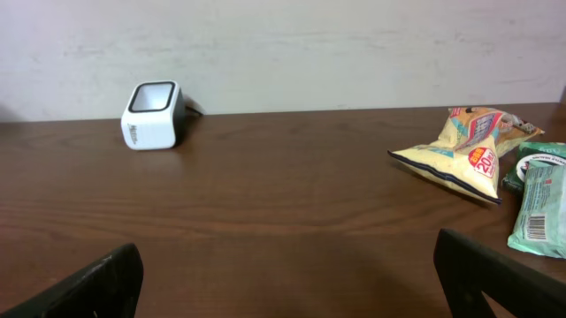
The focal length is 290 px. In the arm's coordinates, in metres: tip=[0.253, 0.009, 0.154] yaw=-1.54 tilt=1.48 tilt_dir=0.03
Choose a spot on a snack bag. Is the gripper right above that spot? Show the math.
Snack bag: pixel (545, 153)
Going straight down, the gripper lands: below the image
Error right in the image ≈ 0.322 m
Error up in the image ≈ 0.245 m
Image right, in the arm's axes = (cos(yaw), sin(yaw)) = (cos(-1.54), sin(-1.54)) = (0.031, -1.000)
Image up, in the arm's axes = (-sin(yaw), cos(yaw)) = (1.000, 0.031)
Move = error right * image right + error up * image up = 0.322 * (0.031, -1.000) + 0.245 * (1.000, 0.031) = (0.255, -0.314) m
Goal = tip + move = (0.253, 0.009) + (0.255, -0.314) = (0.508, -0.305) m
Distance to move = sqrt(0.255^2 + (-0.314)^2) = 0.405 m
Lined up (within 0.02 m)? 0.405 >= 0.02, so no
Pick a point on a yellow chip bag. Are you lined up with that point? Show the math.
Yellow chip bag: pixel (456, 162)
Going straight down, the gripper lands: below the image
Error right in the image ≈ 0.204 m
Error up in the image ≈ 0.228 m
Image right, in the arm's axes = (cos(yaw), sin(yaw)) = (cos(-1.54), sin(-1.54)) = (0.031, -1.000)
Image up, in the arm's axes = (-sin(yaw), cos(yaw)) = (1.000, 0.031)
Move = error right * image right + error up * image up = 0.204 * (0.031, -1.000) + 0.228 * (1.000, 0.031) = (0.234, -0.197) m
Goal = tip + move = (0.253, 0.009) + (0.234, -0.197) = (0.487, -0.188) m
Distance to move = sqrt(0.234^2 + (-0.197)^2) = 0.306 m
Lined up (within 0.02 m)? 0.306 >= 0.02, so no
